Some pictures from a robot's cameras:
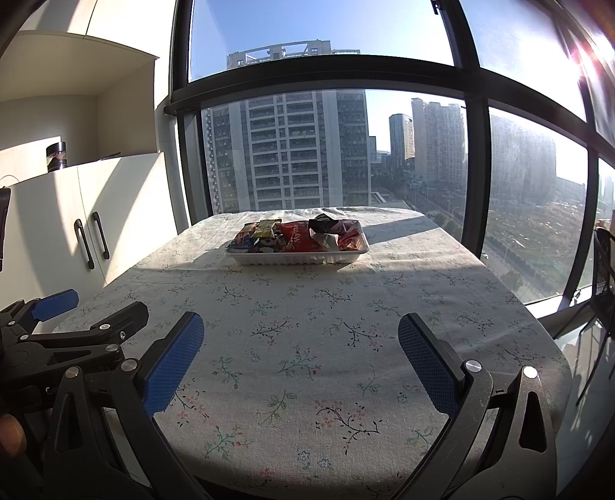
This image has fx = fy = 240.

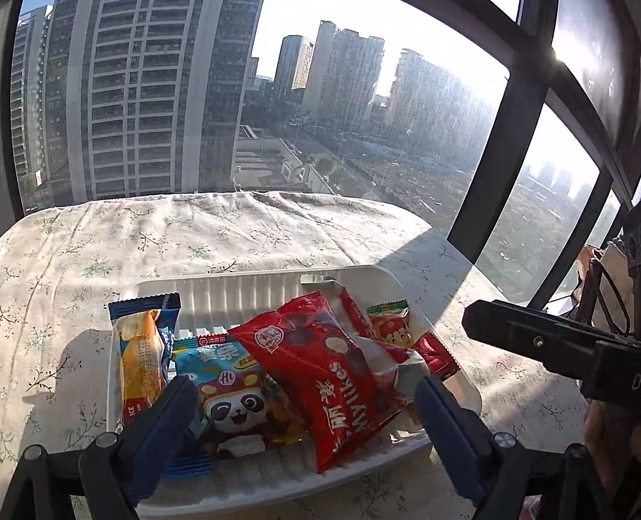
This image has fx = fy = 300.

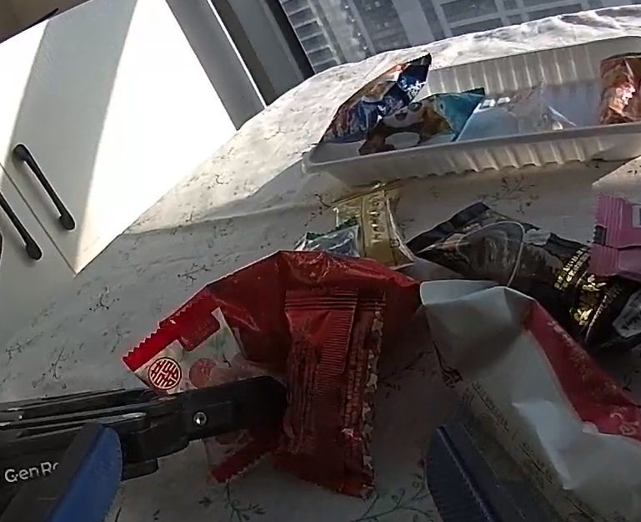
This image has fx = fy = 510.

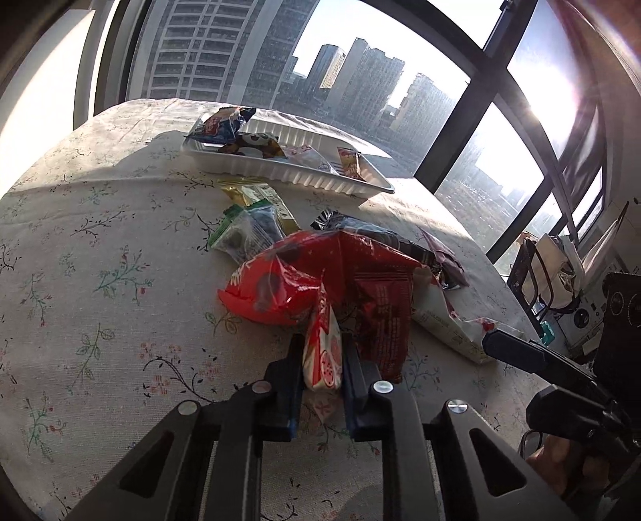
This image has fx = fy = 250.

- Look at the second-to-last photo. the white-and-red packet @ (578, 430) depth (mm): 137
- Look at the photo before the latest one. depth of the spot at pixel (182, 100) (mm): 776
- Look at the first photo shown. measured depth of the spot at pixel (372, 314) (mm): 293
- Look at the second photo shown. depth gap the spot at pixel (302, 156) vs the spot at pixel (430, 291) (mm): 181
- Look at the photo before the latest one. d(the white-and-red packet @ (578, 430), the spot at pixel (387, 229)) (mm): 175
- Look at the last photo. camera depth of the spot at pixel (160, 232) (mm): 155
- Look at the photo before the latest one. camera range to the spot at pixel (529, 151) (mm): 304
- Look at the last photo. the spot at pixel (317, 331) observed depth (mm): 92
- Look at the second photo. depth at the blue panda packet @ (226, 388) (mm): 168
